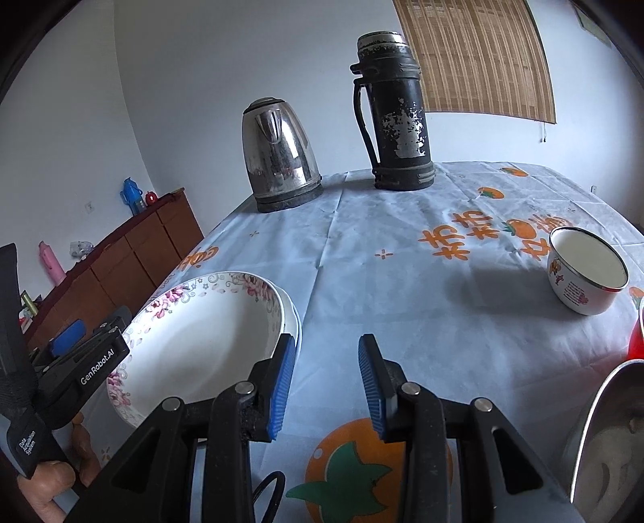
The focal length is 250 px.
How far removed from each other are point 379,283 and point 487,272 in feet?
0.390

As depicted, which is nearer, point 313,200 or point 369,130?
point 313,200

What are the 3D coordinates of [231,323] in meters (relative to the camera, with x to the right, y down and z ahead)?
(-0.086, 0.043, 0.215)

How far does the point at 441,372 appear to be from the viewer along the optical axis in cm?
15.4

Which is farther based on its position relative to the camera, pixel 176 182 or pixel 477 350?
pixel 176 182

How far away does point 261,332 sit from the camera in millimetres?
196

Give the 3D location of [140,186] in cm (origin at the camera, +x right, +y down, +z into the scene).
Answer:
(-189.2, -93.6, 189.2)

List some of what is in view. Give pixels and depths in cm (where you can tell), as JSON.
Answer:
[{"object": "desk", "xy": [402, 290], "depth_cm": 23.3}, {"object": "enamel bowl", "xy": [585, 278]}, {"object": "steel bowl", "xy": [603, 442]}, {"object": "floral plates", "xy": [201, 330], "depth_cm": 21.5}]

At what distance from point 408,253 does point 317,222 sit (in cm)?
17.9

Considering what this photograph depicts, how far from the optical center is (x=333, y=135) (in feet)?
5.016

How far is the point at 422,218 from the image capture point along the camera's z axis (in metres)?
0.338

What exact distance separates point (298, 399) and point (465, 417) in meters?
0.128

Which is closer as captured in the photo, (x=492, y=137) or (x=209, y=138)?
(x=492, y=137)

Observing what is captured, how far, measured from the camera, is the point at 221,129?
5.275ft

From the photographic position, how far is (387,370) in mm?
89

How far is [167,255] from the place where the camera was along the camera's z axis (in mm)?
1862

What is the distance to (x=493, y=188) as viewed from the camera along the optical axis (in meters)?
0.390

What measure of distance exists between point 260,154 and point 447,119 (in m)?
1.526
